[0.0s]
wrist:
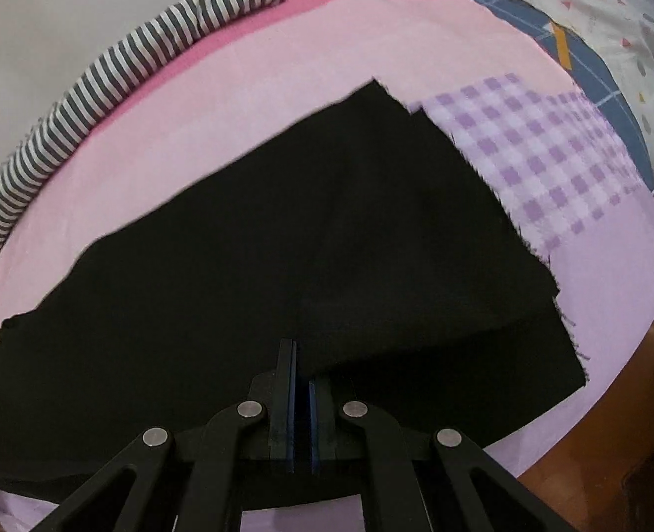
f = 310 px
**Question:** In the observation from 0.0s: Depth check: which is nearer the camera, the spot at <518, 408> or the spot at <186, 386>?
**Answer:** spot at <518, 408>

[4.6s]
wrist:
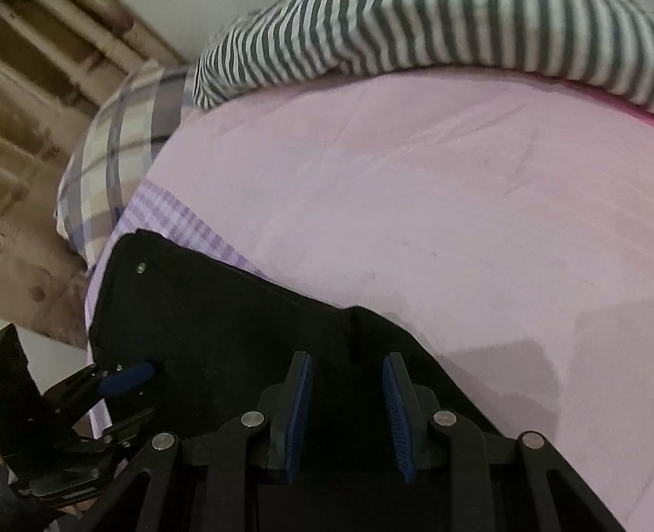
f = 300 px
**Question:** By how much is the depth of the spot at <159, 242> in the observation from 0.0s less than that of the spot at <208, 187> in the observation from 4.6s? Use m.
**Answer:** 0.116

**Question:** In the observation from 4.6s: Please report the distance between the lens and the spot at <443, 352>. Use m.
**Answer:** 0.131

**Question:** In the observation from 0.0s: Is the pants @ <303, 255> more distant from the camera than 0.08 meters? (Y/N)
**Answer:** Y

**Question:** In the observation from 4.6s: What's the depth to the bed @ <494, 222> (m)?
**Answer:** 0.144

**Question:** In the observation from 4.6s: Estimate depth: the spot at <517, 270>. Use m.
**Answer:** 0.128

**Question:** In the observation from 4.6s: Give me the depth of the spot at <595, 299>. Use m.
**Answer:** 0.100

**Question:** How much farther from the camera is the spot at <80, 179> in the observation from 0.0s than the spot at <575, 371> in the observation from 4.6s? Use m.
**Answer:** 0.198

